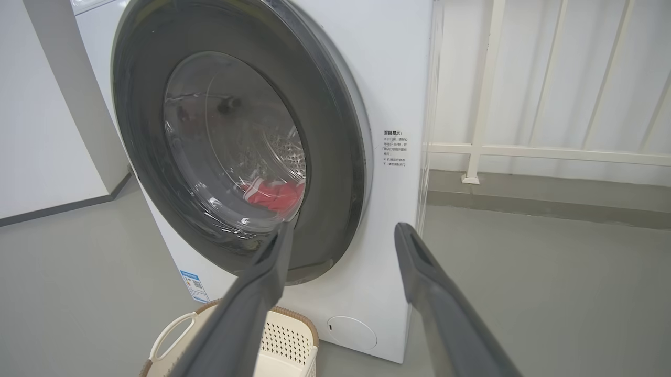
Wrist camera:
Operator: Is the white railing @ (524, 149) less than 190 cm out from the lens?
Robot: Yes.
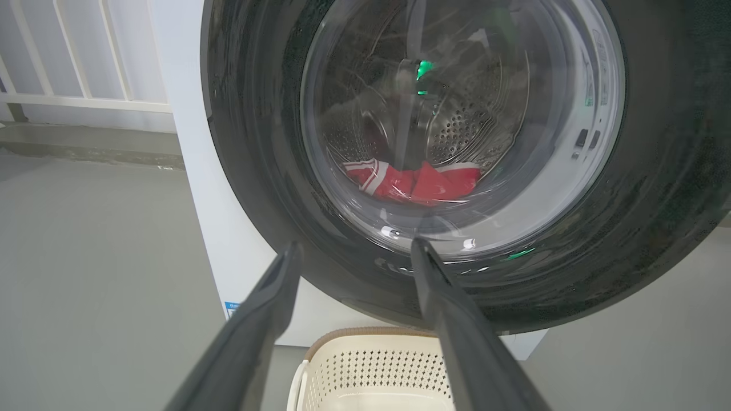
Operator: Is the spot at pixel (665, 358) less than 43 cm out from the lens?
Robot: No.
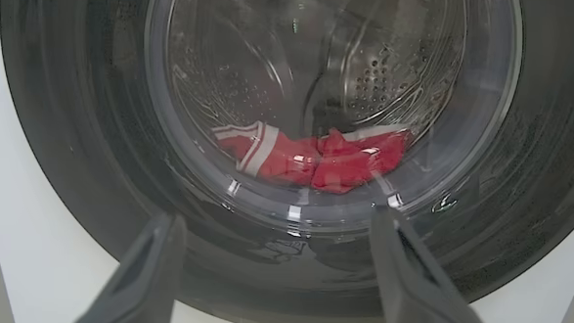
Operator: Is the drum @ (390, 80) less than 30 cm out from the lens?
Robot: No.
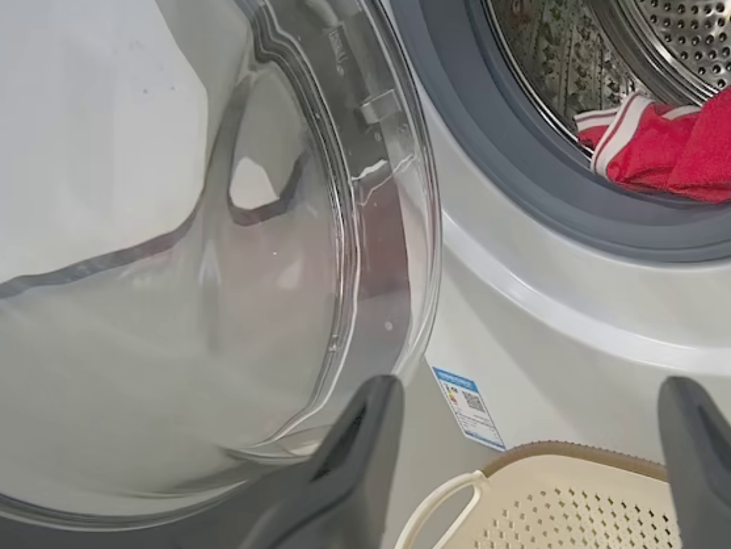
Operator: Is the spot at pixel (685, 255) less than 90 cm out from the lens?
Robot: Yes.
